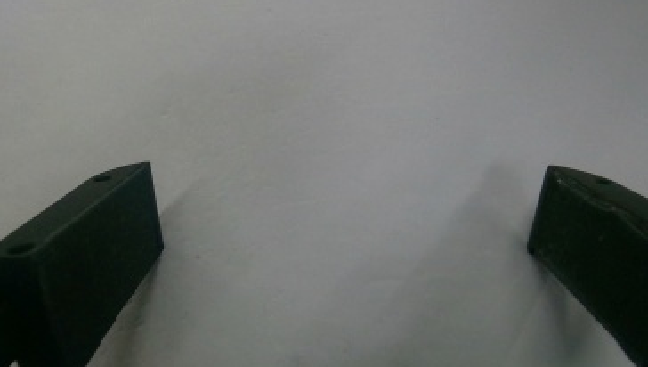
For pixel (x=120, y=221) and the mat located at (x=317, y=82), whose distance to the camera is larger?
the mat located at (x=317, y=82)
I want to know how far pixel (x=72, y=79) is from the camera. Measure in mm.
116 mm
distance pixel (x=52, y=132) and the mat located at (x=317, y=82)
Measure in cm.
7.7 cm
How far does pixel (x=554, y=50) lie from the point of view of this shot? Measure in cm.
12.9 cm
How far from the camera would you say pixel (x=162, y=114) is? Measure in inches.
4.4 in
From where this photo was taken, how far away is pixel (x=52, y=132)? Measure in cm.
10.8 cm
